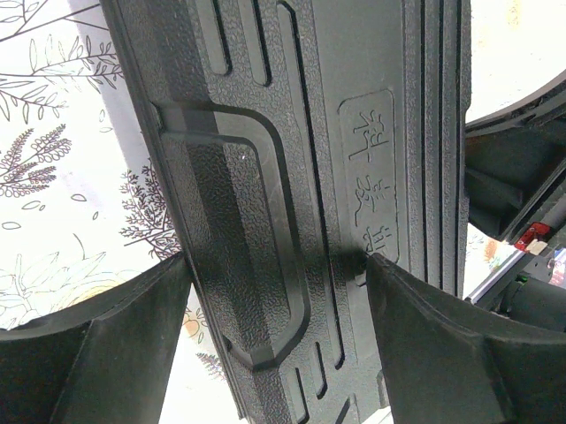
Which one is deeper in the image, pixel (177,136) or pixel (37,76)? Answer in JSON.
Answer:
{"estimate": "pixel (37,76)"}
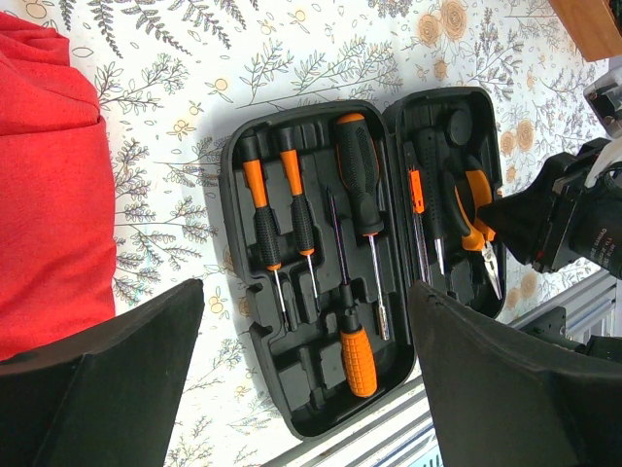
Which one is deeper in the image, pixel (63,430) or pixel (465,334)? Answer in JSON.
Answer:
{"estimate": "pixel (465,334)"}
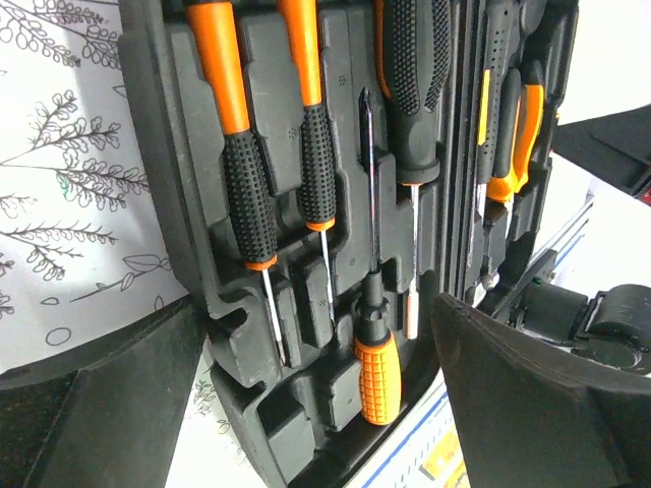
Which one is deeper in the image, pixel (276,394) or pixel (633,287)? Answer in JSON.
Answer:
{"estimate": "pixel (633,287)"}
